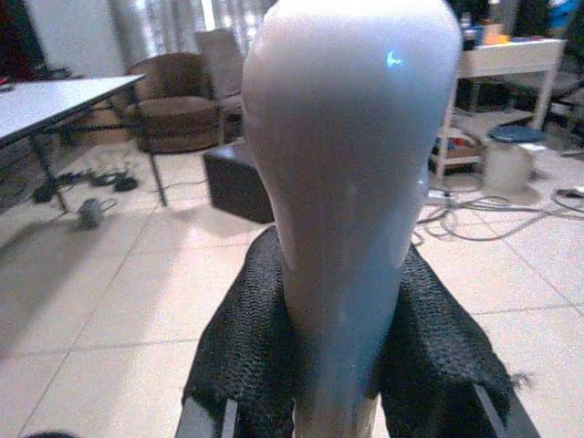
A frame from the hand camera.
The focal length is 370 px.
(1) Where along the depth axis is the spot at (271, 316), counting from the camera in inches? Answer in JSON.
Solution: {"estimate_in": 2.4}
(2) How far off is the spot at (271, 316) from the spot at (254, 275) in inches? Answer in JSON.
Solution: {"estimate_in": 0.5}
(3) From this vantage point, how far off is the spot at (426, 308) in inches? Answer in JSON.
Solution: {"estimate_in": 2.4}
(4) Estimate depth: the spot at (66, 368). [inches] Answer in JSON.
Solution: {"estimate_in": 39.8}
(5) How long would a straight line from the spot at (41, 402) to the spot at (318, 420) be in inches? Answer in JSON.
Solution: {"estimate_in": 45.4}
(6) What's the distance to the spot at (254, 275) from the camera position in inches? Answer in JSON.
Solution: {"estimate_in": 2.8}
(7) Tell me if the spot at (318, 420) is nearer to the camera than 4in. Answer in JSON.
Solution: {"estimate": true}
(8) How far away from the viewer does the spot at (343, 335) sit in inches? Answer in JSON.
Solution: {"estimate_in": 2.3}
